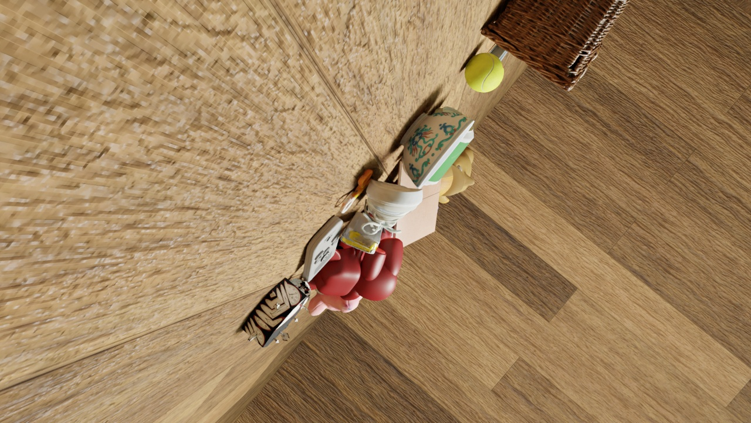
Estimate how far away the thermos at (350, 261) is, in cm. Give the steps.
Opposite edges: (309, 281), (396, 281)
Real size across the line of sight ≈ 19.1 cm
Apparent size = 396 − 309 = 87 px
Focal length ≈ 540 px
Distance from the camera = focal length × real size / apparent size = 540 × 19.1 / 87 = 118.6 cm
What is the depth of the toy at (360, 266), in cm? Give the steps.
Opposite edges: (309, 281), (396, 281)
Real size across the line of sight ≈ 17.4 cm
Apparent size = 396 − 309 = 87 px
Distance from the camera = focal length × real size / apparent size = 540 × 17.4 / 87 = 108.0 cm
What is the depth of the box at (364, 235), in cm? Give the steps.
Opposite edges: (346, 225), (380, 242)
Real size across the line of sight ≈ 6.7 cm
Apparent size = √((380 − 346)² + (242 − 225)²) = 38 px
Distance from the camera = focal length × real size / apparent size = 540 × 6.7 / 38 = 95.2 cm
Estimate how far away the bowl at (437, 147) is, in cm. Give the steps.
Opposite edges: (462, 113), (410, 178)
Real size across the line of sight ≈ 14.0 cm
Apparent size = √((462 − 410)² + (178 − 113)²) = 83 px
Distance from the camera = focal length × real size / apparent size = 540 × 14.0 / 83 = 91.1 cm
